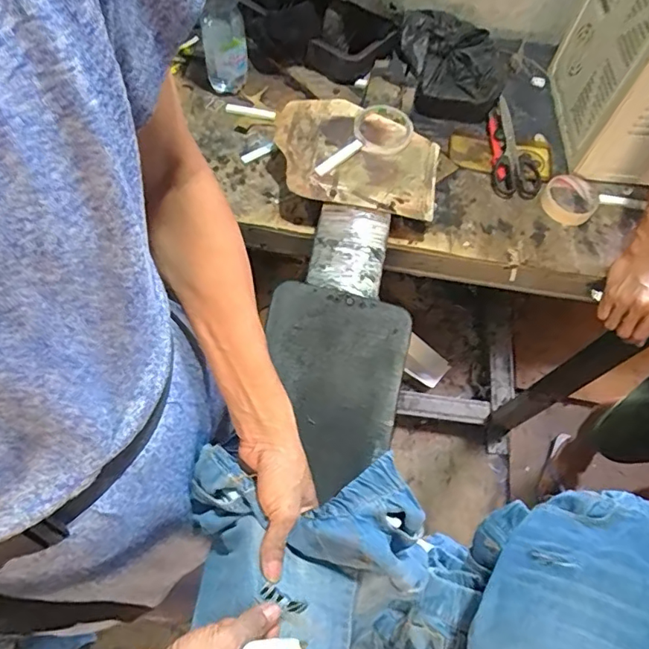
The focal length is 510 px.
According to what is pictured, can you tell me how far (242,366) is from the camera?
46.1 centimetres

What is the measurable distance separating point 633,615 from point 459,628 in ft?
0.672

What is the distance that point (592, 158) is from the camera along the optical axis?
0.784 m

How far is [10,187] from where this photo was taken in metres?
0.211

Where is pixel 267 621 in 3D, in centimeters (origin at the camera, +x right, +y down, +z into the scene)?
(-4.8, 25.2, 43.2)

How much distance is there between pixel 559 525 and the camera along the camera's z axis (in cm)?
54.7

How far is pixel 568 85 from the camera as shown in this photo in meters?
0.816

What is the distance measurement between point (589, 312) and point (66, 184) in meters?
1.586

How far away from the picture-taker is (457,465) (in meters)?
1.431

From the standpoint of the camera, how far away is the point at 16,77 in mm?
200

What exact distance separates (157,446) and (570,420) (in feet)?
4.387

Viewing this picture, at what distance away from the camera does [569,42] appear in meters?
0.820

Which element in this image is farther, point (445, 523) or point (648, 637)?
point (445, 523)

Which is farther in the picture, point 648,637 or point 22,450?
point 648,637

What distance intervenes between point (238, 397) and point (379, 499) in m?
0.173

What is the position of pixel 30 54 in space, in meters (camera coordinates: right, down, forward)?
(-0.117, -0.107, 0.202)

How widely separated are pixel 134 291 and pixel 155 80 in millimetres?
134

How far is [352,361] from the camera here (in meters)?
0.604

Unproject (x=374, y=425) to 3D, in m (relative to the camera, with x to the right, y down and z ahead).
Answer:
(0.057, 0.114, 0.575)

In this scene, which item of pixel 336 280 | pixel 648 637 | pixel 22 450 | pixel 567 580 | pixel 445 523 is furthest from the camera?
pixel 445 523

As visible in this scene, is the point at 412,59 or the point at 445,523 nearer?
the point at 412,59

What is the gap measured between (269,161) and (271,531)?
558 mm

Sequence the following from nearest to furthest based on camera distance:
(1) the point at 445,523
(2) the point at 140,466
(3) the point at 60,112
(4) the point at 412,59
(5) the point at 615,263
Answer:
1. (3) the point at 60,112
2. (2) the point at 140,466
3. (5) the point at 615,263
4. (4) the point at 412,59
5. (1) the point at 445,523
